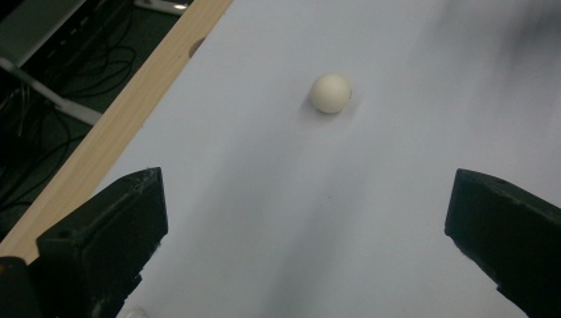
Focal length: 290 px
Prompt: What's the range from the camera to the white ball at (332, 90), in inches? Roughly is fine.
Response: 11

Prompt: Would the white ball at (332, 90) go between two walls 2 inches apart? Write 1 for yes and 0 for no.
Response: 1

